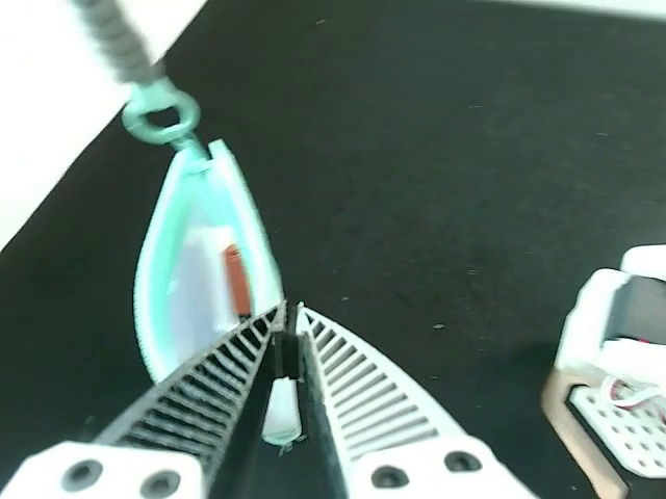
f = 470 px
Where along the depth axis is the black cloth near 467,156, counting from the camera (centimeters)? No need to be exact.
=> Roughly 41 cm.
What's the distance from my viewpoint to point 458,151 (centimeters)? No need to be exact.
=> I'd say 42 cm.
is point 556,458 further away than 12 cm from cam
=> yes
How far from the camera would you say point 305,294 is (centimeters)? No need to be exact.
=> Estimated at 40 cm.
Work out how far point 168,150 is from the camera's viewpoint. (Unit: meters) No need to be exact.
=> Estimated at 0.51 m.
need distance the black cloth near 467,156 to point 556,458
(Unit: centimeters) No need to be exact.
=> 24 cm
